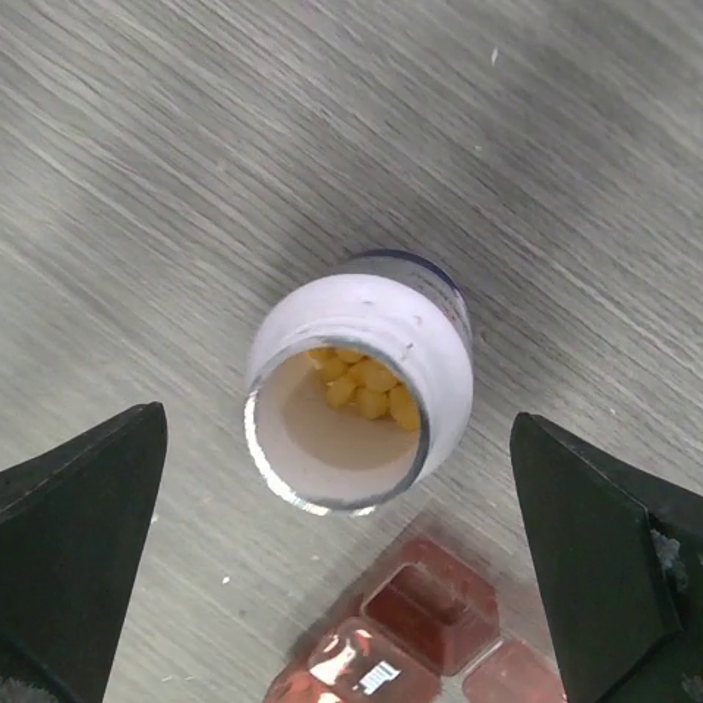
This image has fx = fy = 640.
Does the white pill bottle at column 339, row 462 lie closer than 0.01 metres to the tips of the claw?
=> No
